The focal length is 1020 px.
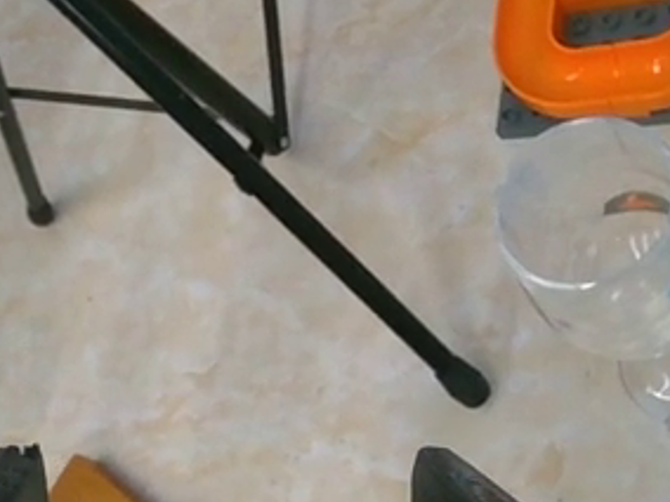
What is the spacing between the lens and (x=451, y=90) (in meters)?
0.585

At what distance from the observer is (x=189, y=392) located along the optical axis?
0.600m

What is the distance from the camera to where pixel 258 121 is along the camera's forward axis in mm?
586

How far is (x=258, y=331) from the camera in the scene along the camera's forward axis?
591 mm

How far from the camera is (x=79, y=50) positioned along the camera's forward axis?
763mm

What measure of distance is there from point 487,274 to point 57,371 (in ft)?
0.973

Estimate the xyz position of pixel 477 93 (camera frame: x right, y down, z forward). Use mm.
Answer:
(76, -86, 576)

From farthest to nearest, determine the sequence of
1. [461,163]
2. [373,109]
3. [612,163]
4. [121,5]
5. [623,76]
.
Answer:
[373,109]
[461,163]
[623,76]
[121,5]
[612,163]

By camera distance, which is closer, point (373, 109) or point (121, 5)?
point (121, 5)

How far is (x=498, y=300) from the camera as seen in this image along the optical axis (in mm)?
525

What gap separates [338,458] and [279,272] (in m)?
0.120

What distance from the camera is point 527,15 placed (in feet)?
1.789

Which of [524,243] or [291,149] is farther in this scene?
[291,149]

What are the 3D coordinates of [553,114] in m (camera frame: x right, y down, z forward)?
(0.108, -0.068, 0.530)

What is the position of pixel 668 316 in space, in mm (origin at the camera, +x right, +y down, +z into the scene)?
(110, 22, 348)

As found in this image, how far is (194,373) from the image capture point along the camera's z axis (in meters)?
0.603

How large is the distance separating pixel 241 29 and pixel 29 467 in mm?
583

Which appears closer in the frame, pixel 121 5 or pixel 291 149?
pixel 121 5

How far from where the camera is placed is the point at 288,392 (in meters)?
0.565

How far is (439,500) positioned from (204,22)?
61.8cm

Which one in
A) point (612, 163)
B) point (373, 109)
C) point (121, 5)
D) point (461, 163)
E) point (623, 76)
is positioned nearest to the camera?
point (612, 163)

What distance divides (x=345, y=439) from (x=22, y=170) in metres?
0.271

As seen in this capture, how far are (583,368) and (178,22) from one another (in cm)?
38.8
